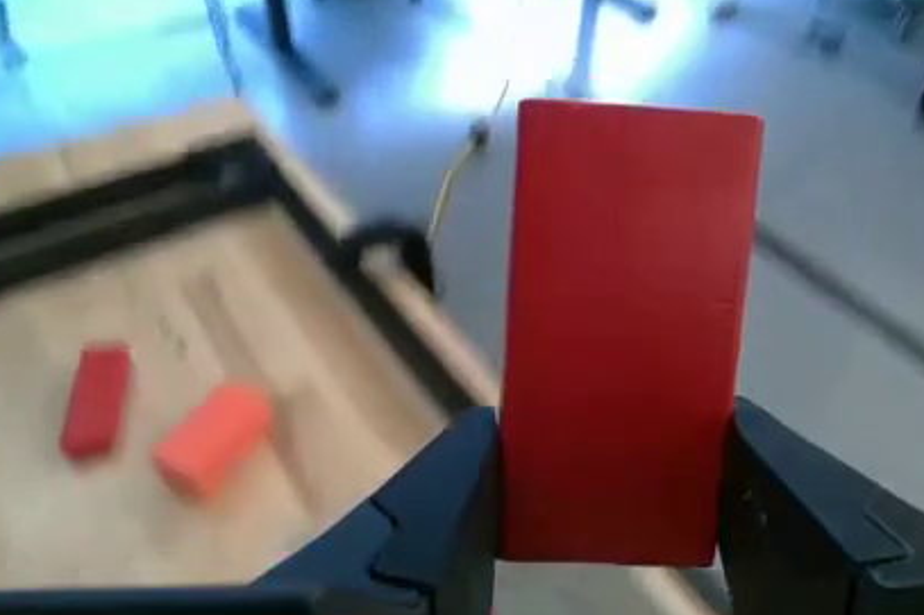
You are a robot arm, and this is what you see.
Measured against the orange block at (221, 432), the red block at (634, 228) falls to the right in the image.
In this shot, the vertical image direction of the orange block at (221, 432) with respect to the red block at (634, 228) is down.
Relative to the red block at (634, 228), the orange block at (221, 432) in camera depth is farther.
